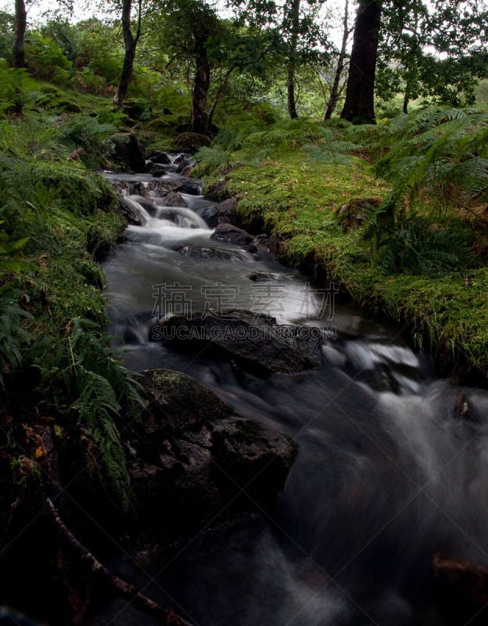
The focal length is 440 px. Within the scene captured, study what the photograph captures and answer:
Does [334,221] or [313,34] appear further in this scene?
[313,34]

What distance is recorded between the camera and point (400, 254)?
5.21 m

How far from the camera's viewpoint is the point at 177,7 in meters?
13.2

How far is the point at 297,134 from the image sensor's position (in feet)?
36.4

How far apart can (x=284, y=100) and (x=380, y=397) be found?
21.3 m

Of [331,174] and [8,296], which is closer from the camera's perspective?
[8,296]

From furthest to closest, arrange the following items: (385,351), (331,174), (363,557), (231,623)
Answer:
1. (331,174)
2. (385,351)
3. (363,557)
4. (231,623)

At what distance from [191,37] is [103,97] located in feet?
15.6

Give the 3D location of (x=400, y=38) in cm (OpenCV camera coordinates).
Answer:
(406, -714, 1151)

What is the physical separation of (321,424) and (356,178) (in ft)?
21.2

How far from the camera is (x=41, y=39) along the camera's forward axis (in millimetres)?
16234

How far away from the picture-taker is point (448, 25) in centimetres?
1120

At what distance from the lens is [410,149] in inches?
188

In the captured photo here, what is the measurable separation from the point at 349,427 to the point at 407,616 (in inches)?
52.4

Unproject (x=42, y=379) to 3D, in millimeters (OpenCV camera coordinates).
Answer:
(-1056, 347, 2318)

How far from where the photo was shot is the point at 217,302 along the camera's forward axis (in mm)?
5117

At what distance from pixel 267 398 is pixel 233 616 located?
1694mm

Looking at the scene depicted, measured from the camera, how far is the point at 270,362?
155 inches

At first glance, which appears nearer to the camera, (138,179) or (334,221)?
(334,221)

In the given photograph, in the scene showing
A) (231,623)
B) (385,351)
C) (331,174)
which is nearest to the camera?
(231,623)

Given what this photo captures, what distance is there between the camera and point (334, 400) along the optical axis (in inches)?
148

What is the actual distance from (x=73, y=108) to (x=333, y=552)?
14031 mm

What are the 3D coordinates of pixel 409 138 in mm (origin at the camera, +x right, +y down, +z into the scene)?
(1903, -2002, 5086)
